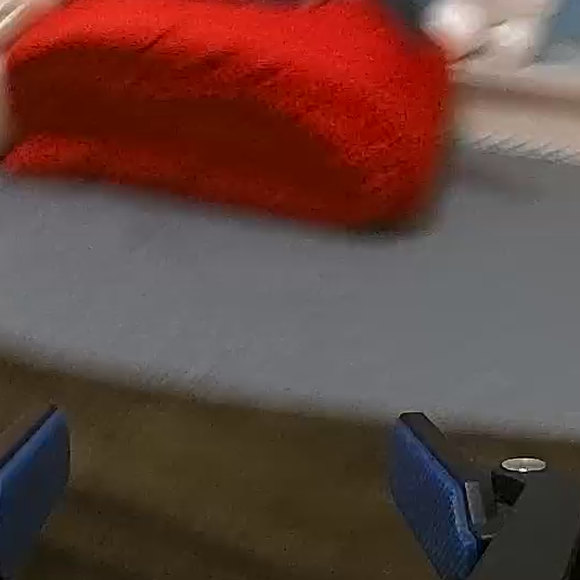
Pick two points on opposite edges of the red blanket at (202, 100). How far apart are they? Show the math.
Real span ≈ 59.2 cm
Endpoints: (9, 87), (447, 117)
Apparent span = √((447 − 9)² + (117 − 87)²) = 439 px
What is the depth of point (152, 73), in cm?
97.0
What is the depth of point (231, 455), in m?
0.492
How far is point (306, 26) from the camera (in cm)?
99.6
